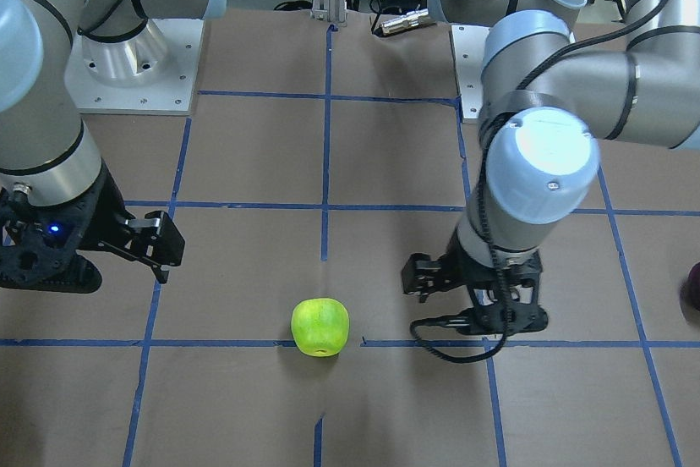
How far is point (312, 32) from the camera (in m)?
1.164
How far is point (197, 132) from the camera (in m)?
1.039
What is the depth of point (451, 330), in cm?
87.1
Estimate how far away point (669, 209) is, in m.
0.998
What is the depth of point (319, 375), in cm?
82.8
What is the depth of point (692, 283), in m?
0.885
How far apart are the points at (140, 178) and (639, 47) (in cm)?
77.8
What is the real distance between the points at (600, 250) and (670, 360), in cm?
19.6
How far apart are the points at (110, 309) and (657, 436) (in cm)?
79.4
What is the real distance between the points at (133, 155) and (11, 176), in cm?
60.1
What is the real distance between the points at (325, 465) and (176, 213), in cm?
46.4
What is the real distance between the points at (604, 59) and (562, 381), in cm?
48.1
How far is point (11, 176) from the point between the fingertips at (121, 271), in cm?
21.3
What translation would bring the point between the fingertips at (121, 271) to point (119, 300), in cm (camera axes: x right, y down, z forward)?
-10.5, 4.9, 24.3
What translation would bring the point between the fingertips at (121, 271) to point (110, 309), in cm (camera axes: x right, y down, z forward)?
-11.6, 6.1, 23.7
